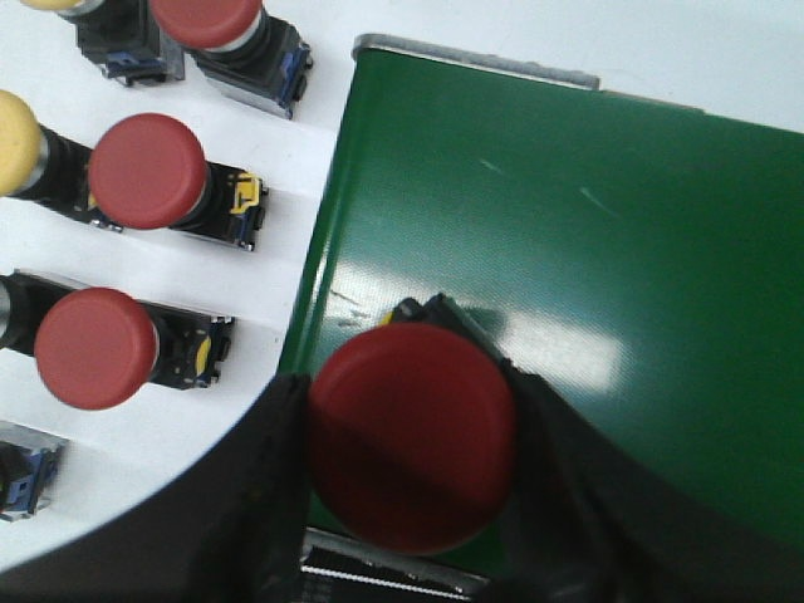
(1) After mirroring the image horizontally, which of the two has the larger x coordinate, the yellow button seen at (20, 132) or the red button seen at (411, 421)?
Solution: the yellow button
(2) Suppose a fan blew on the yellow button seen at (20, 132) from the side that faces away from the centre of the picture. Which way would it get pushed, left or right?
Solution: right
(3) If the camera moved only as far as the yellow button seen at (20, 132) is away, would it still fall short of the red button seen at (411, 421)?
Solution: no
